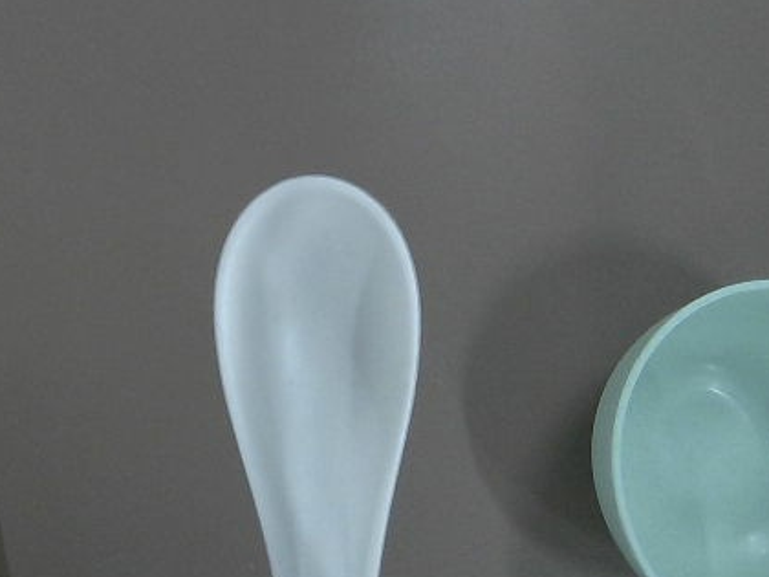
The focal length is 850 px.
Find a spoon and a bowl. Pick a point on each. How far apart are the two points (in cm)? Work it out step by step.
Spoon: pixel (314, 284), depth ≈ 17.2 cm
Bowl: pixel (725, 413), depth ≈ 35.2 cm
Offset in the image plane ≈ 19.0 cm
Depth offset = 35.2 − 17.2 = 18.0 cm
Straight-line distance = √(offset in the image plane² + depth offset²) = √(19.0² + 18.0²) = 26.2 cm
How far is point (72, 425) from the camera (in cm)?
33.3
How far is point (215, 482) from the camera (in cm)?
33.5
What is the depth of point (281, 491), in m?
0.148
